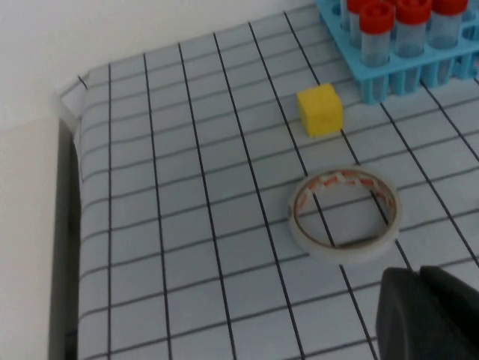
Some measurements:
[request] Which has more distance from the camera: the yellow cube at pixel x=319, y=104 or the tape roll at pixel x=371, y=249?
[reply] yellow cube
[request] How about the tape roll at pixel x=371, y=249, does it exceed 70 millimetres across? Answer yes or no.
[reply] yes
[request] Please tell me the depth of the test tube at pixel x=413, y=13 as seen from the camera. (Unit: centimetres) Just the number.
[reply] 40.3
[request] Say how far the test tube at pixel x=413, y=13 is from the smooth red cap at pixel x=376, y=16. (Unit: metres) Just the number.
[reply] 0.039
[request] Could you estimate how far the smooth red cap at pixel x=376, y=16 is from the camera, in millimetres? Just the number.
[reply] 390
